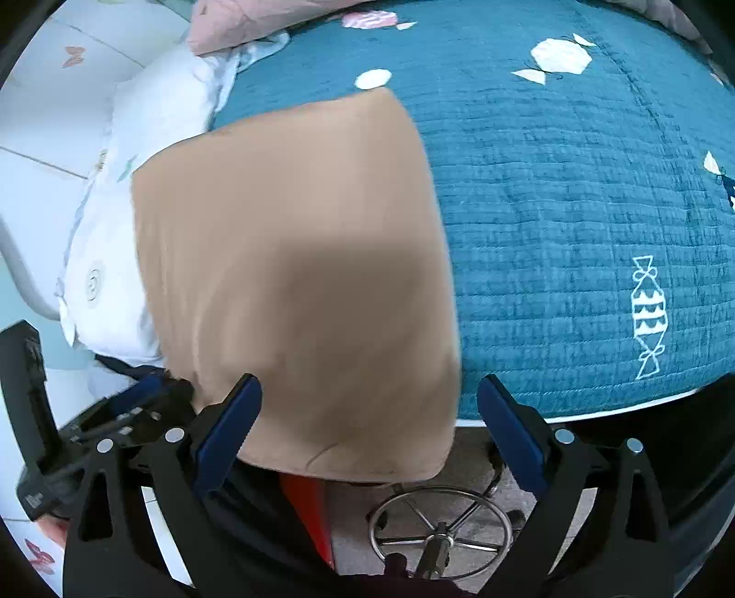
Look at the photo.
<question>Give a pixel on the quilt, and its distance along the optical axis in centimetres.</question>
<answer>x=574, y=206, 16 cm</answer>
<question>Can you tell me which is farther away, the spot at x=421, y=84 or the spot at x=483, y=365?</question>
<answer>the spot at x=421, y=84</answer>
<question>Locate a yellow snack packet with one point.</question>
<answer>not visible</answer>
